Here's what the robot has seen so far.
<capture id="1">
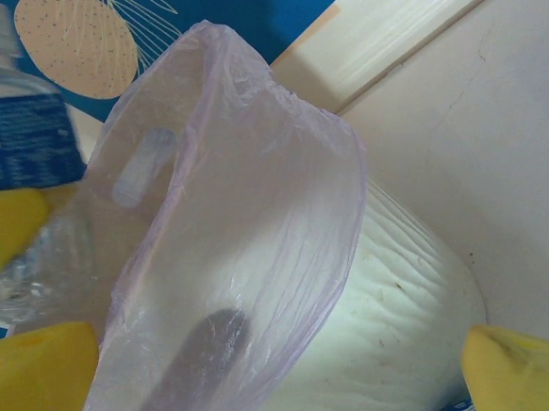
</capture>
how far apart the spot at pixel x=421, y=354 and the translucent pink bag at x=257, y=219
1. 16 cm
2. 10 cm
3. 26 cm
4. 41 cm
1. 16 cm
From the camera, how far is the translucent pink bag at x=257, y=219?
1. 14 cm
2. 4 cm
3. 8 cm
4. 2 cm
1. 14 cm
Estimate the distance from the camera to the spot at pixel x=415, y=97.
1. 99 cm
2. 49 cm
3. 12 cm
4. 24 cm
2. 49 cm
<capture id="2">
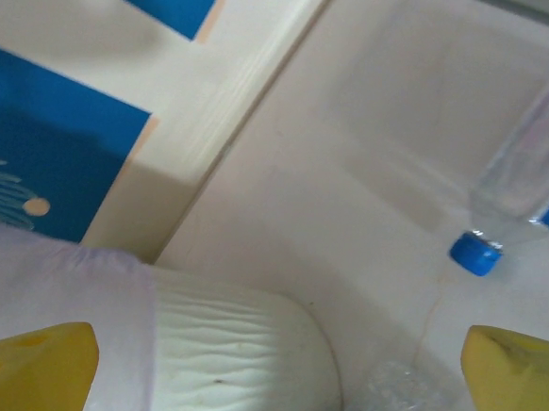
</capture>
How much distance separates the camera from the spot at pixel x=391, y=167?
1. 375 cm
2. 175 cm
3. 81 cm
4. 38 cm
4. 38 cm
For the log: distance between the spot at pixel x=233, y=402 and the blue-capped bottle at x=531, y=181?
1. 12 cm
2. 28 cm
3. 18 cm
2. 28 cm
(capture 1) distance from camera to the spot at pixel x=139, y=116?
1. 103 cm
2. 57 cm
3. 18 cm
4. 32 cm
4. 32 cm
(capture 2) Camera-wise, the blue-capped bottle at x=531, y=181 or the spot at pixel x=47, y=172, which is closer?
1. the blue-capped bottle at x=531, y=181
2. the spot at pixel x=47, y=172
1. the blue-capped bottle at x=531, y=181
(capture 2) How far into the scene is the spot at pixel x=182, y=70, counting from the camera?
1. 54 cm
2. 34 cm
1. 54 cm
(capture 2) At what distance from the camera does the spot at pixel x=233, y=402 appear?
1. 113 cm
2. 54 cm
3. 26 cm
3. 26 cm
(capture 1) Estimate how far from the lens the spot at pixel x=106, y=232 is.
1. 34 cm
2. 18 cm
1. 34 cm
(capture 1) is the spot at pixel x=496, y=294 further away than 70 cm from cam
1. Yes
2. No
2. No
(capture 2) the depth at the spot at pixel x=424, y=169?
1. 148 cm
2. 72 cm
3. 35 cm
3. 35 cm
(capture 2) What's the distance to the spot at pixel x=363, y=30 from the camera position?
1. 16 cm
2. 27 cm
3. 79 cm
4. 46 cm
4. 46 cm
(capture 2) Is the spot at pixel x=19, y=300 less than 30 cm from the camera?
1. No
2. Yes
2. Yes
